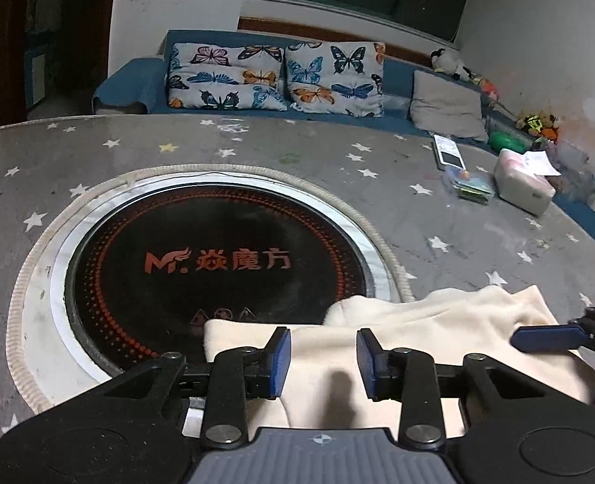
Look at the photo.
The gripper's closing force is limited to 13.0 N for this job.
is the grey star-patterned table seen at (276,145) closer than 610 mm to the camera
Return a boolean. True
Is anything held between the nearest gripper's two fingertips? No, nothing visible between the tips
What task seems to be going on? The gripper seems to be handling a cream-coloured cloth on the table, perhaps to fold it or wipe with it.
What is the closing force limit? The closing force limit is 13.0 N.
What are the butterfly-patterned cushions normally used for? Resting or leaning on
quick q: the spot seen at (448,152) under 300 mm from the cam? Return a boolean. False
